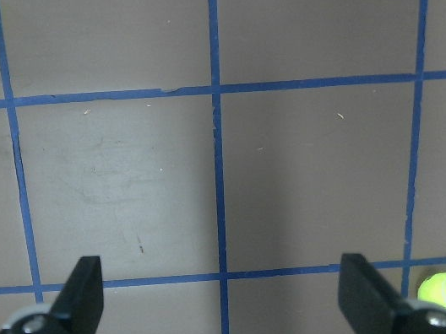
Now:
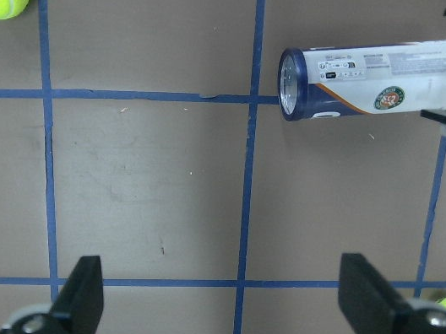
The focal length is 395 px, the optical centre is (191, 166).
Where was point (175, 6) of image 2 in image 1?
[126, 3]
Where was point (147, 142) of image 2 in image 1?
[113, 142]
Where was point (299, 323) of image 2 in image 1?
[287, 311]
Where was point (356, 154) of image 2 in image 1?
[327, 136]
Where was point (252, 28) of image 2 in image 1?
[206, 17]
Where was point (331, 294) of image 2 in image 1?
[317, 280]
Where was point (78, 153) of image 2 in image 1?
[46, 159]
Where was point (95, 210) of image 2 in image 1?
[69, 214]
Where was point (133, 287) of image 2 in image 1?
[116, 288]
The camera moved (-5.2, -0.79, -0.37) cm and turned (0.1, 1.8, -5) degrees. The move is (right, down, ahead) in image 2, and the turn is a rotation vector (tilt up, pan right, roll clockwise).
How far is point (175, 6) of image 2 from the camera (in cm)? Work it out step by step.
Match in image 1: (126, 3)
Lens distortion: small
Corrected for the turn = (126, 3) rotated by (-0.1, -1.8, 5) degrees = (128, -3)
Disparity in x = 128 - 175 = -47 px
Pixels from centre = 128 - 191 = -63 px
Depth = (focal length · move right - pixels from centre · move ahead) / disparity = (395 · (-5.2) - (-63) · (-0.37)) / (-47) = (-2054 - 23.31) / (-47) = -2077.31 / (-47) = 44.2 cm
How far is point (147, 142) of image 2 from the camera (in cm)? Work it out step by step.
Match in image 1: (113, 142)
Lens distortion: small
Corrected for the turn = (113, 142) rotated by (-0.1, -1.8, 5) degrees = (102, 135)
Disparity in x = 102 - 147 = -45 px
Pixels from centre = 102 - 191 = -89 px
Depth = (focal length · move right - pixels from centre · move ahead) / disparity = (395 · (-5.2) - (-89) · (-0.37)) / (-45) = (-2054 - 32.93) / (-45) = -2086.93 / (-45) = 46.4 cm
